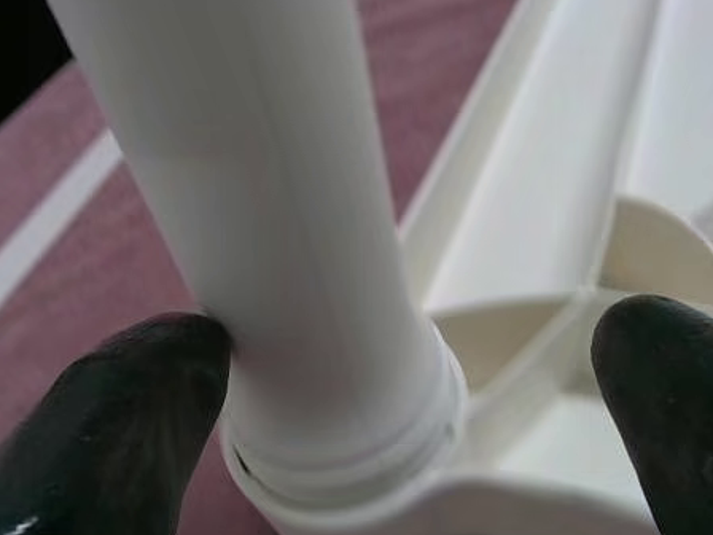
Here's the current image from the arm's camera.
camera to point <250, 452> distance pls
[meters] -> Around 0.116 m
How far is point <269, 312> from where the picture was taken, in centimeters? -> Around 9.4 cm
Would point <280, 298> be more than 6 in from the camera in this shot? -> No
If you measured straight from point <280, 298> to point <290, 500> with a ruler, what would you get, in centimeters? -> Around 4.6 cm
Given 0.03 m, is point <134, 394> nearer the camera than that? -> No
